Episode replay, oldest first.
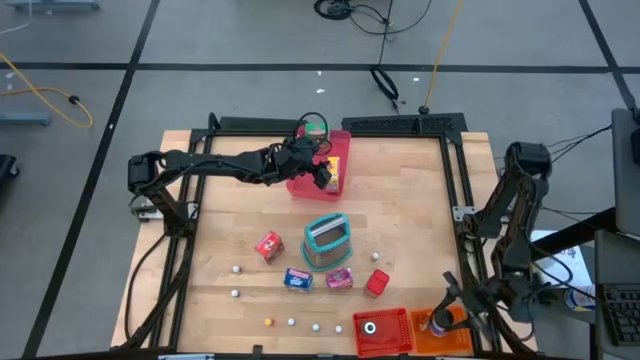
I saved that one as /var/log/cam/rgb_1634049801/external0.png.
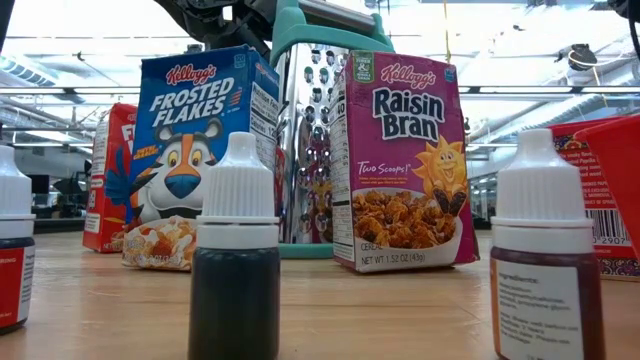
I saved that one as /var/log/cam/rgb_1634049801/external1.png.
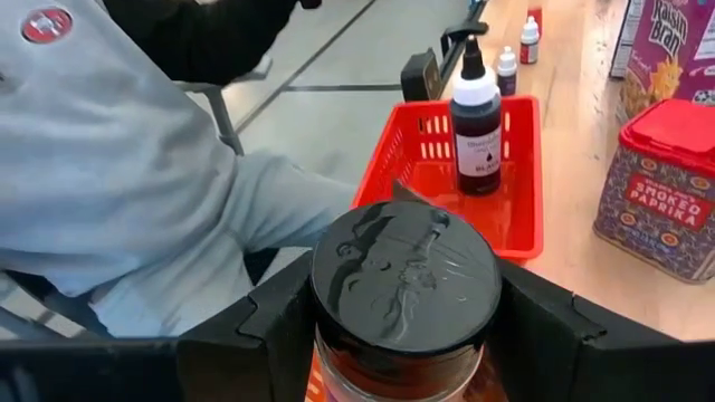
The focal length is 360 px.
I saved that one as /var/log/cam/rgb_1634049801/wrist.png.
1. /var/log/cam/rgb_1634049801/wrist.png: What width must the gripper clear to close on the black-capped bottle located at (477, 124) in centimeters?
3 cm
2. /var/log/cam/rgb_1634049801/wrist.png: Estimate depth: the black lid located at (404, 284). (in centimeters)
8 cm
